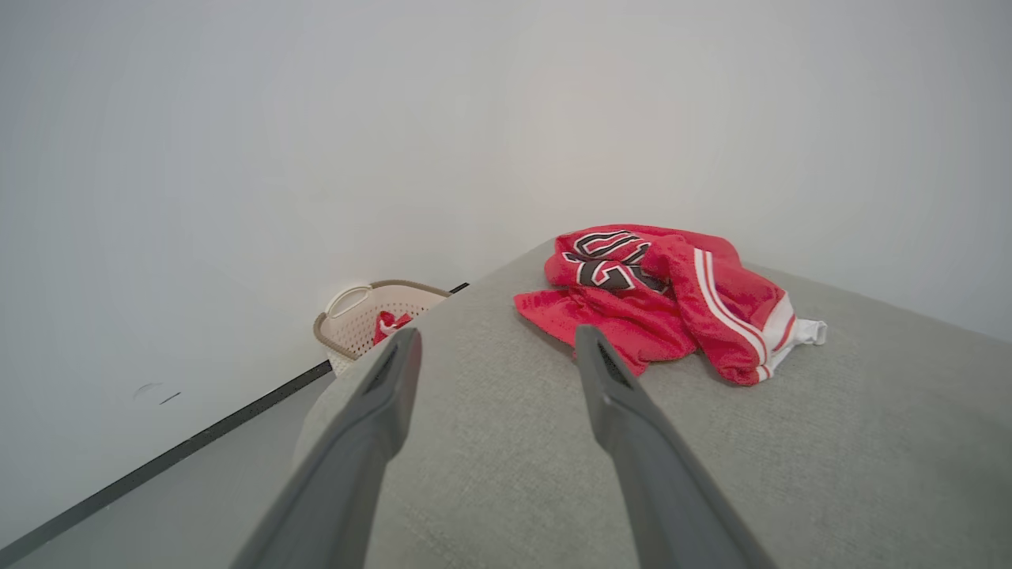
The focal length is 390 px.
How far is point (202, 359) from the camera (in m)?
0.605
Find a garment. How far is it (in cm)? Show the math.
Location: (656, 300)
Opposite edges: (542, 290), (798, 317)
Size in the image = √((798 - 542)² + (317 - 290)²) = 257 px
Real size ≈ 21.9 cm
Depth = focal length · real size / size in the image = 390 · 21.9 / 257 = 33.2 cm
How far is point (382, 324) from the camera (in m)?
0.861
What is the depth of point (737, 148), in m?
0.599
